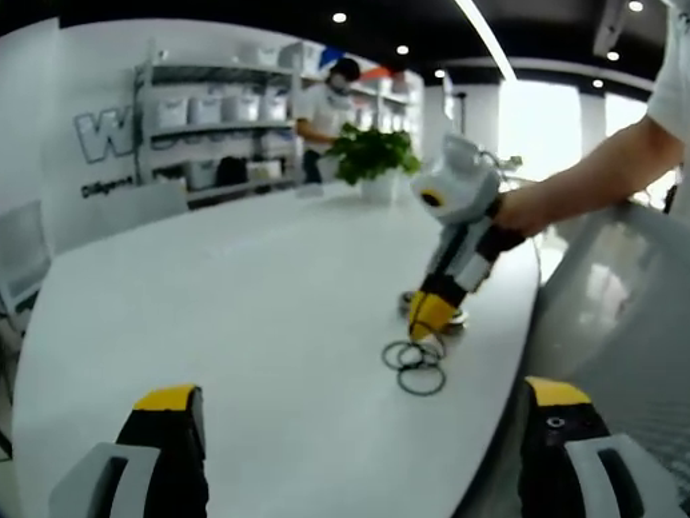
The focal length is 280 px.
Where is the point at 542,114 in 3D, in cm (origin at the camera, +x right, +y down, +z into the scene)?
(355.7, -263.0, 372.7)

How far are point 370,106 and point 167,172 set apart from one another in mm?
2877

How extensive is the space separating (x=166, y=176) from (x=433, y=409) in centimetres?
283.5

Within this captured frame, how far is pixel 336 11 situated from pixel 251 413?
14.360 feet

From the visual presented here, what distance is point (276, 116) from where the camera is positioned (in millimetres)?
2360

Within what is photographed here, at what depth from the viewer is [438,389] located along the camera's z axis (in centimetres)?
23.1

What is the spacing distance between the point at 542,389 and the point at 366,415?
0.529ft

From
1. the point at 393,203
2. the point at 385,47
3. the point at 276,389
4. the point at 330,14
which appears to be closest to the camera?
the point at 276,389

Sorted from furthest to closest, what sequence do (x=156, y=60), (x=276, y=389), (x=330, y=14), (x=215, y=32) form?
(x=330, y=14)
(x=215, y=32)
(x=156, y=60)
(x=276, y=389)

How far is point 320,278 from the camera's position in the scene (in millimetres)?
460

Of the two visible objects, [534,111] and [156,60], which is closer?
[156,60]

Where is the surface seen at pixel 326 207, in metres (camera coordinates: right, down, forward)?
(-0.066, -0.181, 0.989)

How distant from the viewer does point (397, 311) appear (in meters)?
0.36

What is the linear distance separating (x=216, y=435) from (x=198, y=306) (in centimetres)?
23.7

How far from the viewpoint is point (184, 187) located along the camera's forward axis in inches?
78.32

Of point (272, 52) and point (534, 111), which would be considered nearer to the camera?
point (272, 52)

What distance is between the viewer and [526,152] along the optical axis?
4153 mm

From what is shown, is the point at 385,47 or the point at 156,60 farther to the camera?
the point at 385,47

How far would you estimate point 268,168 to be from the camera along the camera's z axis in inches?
105.94

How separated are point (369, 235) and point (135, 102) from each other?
253.1 centimetres

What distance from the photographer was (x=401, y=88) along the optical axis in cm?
391.6

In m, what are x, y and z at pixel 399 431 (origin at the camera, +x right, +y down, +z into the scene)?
(0.042, 0.137, 0.192)

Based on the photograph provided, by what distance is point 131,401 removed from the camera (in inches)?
7.84
